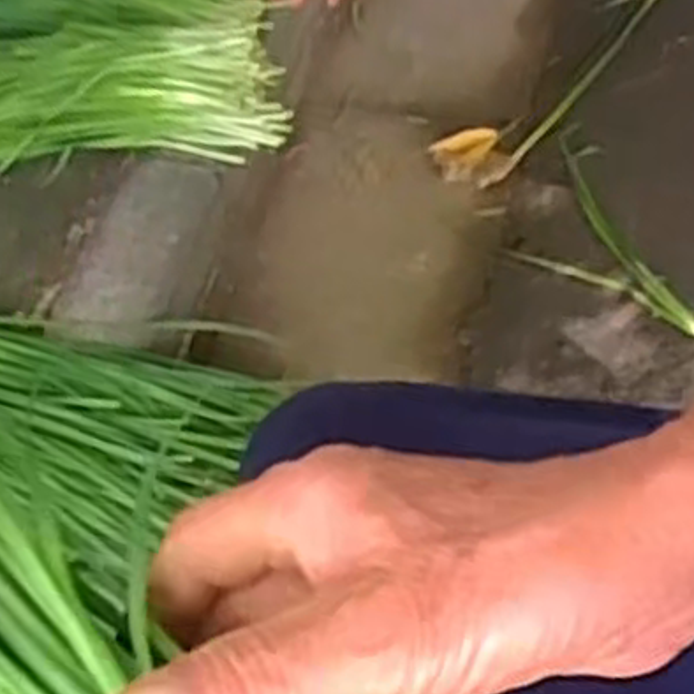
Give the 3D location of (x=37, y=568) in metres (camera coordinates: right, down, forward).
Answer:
(-0.077, 0.055, 0.315)

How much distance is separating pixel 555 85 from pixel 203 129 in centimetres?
39.4

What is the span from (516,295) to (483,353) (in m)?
0.071

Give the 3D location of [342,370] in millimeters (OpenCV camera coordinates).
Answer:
(-4, 20, 1082)

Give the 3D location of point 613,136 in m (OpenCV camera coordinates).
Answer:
(0.260, -0.206, 1.223)

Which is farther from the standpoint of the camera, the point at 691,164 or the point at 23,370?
the point at 691,164

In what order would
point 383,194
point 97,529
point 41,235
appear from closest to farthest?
point 97,529 < point 41,235 < point 383,194

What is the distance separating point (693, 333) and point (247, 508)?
2.763 ft

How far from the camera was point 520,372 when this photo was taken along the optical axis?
1.095m

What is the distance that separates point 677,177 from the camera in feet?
3.903

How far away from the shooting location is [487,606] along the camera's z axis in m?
0.280

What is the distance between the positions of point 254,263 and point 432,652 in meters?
0.903

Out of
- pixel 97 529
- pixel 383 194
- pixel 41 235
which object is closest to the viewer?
pixel 97 529

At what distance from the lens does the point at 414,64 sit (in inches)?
51.75

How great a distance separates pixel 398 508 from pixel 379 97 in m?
1.048

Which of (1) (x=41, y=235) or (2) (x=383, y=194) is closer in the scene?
(1) (x=41, y=235)

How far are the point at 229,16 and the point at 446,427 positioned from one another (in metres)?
0.791

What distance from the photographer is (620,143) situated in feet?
3.998

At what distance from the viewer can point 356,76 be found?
130.2 cm

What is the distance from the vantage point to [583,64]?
51.03 inches

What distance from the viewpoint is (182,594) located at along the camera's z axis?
335 millimetres

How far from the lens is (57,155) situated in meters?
1.146
